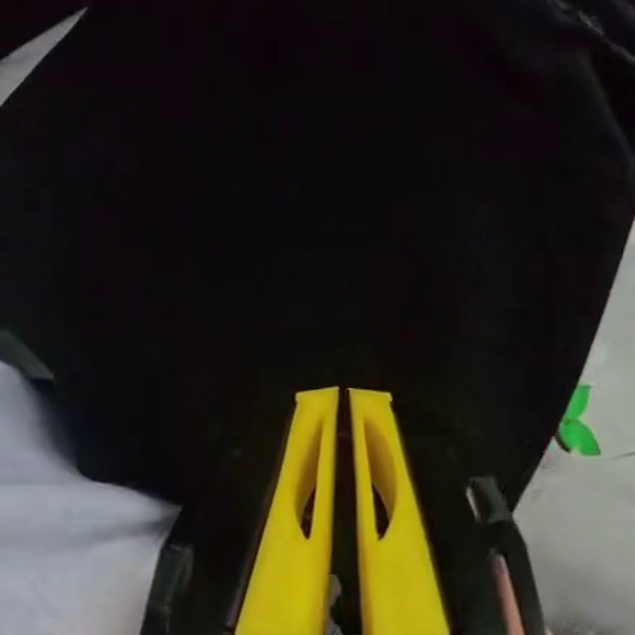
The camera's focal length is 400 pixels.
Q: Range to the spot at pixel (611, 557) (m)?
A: around 0.160 meters
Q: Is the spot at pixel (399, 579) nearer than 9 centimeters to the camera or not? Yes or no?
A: yes
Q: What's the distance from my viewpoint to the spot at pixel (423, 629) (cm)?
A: around 4.9 centimeters
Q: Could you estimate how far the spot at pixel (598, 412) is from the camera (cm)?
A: around 18.5 centimeters
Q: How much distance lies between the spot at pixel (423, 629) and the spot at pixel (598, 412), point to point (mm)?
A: around 193 millimeters
